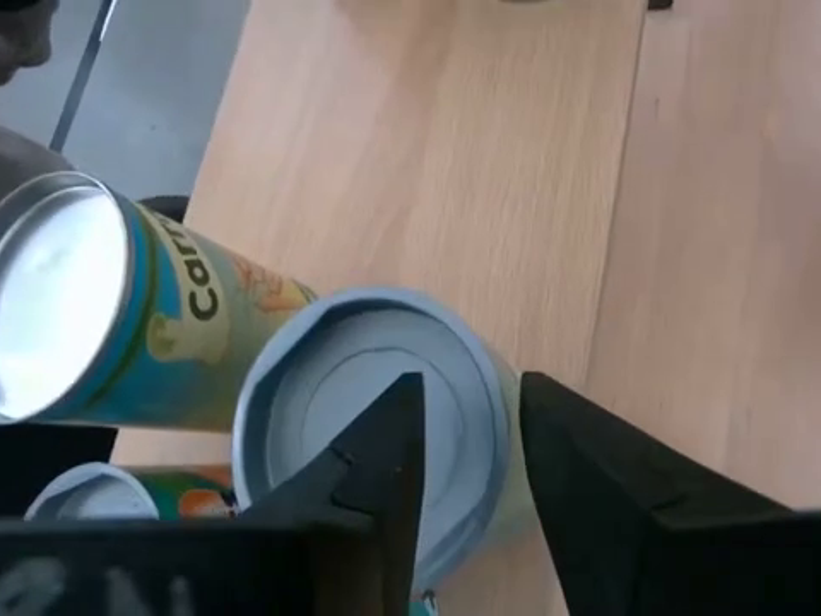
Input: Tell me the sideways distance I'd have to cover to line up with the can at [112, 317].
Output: Left: 0.08 m.
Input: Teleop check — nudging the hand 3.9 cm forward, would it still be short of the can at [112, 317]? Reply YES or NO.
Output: NO.
